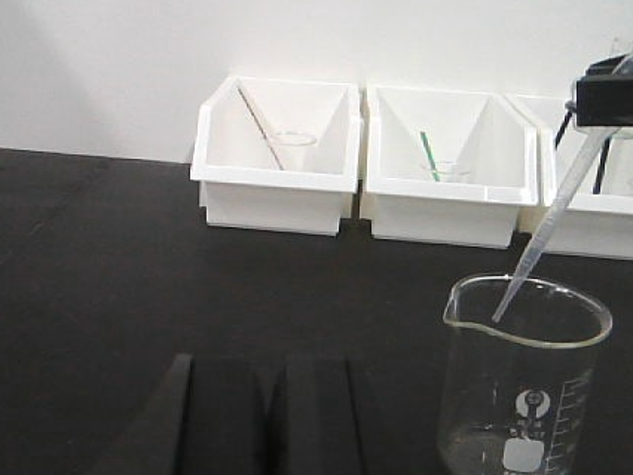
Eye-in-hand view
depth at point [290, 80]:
851 millimeters.
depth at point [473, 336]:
354 millimeters.
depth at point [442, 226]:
695 millimeters.
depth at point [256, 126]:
849 millimeters.
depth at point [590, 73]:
359 millimeters.
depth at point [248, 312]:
546 millimeters.
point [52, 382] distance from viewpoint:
441 millimeters.
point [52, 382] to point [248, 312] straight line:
155 millimeters.
